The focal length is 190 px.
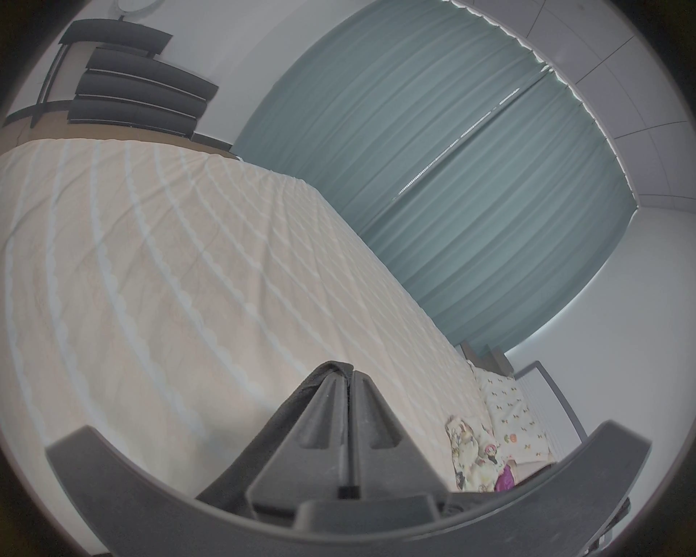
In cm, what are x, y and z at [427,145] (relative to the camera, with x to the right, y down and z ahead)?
(58.4, -96.4, 112.5)

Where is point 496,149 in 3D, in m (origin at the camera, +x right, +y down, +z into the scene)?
(1.085, -0.943, 0.972)

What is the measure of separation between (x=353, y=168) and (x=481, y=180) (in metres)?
0.966

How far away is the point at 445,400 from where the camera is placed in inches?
20.79

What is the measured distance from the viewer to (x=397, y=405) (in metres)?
0.356

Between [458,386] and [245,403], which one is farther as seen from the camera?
[458,386]

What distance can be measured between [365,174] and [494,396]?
1726mm

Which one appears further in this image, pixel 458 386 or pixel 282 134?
pixel 282 134

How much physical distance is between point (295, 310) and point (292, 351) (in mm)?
83

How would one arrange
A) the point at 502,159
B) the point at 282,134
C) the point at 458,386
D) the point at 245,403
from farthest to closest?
the point at 282,134
the point at 502,159
the point at 458,386
the point at 245,403

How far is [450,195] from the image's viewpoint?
1.182 meters

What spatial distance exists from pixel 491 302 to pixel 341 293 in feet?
4.686

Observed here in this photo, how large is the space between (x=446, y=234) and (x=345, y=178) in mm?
883

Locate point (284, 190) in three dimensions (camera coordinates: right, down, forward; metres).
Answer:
(-0.258, -0.359, 0.705)

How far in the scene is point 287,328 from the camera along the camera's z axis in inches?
11.61

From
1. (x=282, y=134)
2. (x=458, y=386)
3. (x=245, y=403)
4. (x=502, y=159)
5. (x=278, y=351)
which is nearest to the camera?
(x=245, y=403)

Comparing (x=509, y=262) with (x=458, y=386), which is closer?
(x=458, y=386)

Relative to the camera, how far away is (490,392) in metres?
0.838

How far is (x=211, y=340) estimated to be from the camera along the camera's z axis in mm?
191

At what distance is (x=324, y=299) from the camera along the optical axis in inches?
16.81

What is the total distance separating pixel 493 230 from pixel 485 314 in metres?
0.680

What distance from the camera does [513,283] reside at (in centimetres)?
119.4

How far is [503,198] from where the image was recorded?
3.478 feet
